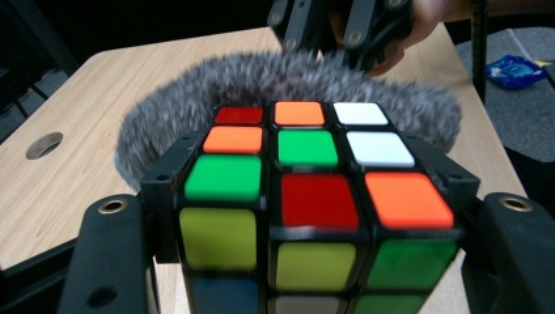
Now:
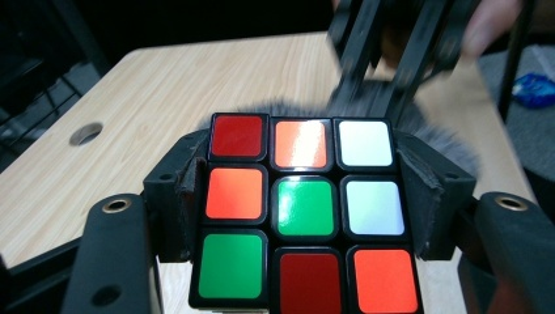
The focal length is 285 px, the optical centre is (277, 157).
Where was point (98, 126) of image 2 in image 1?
[59, 136]
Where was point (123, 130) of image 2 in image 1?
[85, 138]
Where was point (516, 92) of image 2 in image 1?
[496, 73]
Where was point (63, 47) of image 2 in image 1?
[32, 54]
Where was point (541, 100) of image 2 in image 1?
[519, 80]
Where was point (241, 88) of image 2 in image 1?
hidden
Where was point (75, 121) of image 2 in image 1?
[33, 131]
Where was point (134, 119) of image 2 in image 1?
[97, 126]
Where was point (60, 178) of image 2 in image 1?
[15, 196]
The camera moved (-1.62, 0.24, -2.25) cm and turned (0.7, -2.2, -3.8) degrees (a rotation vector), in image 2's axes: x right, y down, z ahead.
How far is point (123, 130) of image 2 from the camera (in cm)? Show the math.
Match in image 1: (85, 138)
Lens distortion: small
Corrected for the turn = (85, 138) rotated by (-0.7, 2.2, 3.8) degrees = (102, 130)
Disparity in x = 102 − 123 = -21 px
Pixels from centre = 102 − 277 = -175 px
Depth = (focal length × move right − pixels from centre × move ahead) / disparity = (285 × (-1.62) − (-175) × (-2.25)) / (-21) = (-461.7 − 393.75) / (-21) = -855.45 / (-21) = 40.7 cm
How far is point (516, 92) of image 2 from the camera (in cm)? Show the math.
Match in image 1: (496, 73)
Lens distortion: small
Corrected for the turn = (496, 73) rotated by (-0.7, 2.2, 3.8) degrees = (518, 90)
Disparity in x = 518 − 516 = 2 px, too small to triangulate
Depth ≈ 116.5 cm
